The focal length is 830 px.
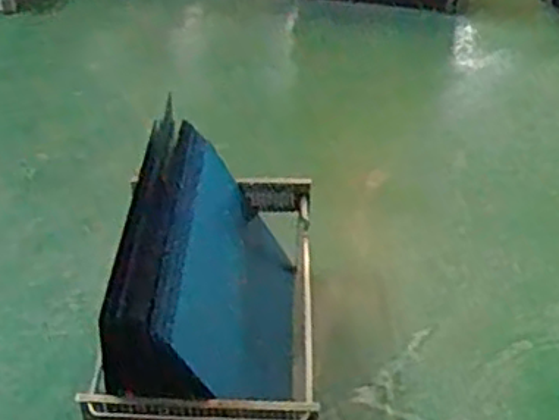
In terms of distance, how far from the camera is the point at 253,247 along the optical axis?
1.933m

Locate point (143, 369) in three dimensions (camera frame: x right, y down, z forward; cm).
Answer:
(-24.1, 28.1, 146.7)

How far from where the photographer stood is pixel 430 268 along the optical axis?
2108 mm

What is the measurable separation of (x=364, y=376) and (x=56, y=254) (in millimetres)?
847

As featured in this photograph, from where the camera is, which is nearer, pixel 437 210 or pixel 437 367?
pixel 437 367

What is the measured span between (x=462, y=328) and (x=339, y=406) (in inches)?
14.90

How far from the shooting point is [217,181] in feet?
6.083

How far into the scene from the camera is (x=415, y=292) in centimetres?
203.0

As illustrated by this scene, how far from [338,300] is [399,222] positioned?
383mm

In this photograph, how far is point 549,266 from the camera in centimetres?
209.2

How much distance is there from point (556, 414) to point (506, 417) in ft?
0.330

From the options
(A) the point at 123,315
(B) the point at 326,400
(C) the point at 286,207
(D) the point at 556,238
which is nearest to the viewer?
(A) the point at 123,315

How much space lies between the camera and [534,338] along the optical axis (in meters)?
1.915

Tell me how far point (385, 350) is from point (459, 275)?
33.3 centimetres

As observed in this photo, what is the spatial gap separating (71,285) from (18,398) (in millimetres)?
328

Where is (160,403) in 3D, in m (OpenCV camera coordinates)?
(-0.204, 0.331, 1.427)

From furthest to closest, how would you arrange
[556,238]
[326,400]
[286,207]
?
1. [556,238]
2. [286,207]
3. [326,400]

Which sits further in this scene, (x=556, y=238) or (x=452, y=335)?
(x=556, y=238)

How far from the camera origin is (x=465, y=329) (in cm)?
193.9

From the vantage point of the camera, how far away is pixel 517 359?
187.3 cm

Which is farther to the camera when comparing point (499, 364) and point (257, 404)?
point (499, 364)

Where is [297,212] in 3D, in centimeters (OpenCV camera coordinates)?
(4.1, 0.5, 195.6)

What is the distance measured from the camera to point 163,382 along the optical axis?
1.482 meters
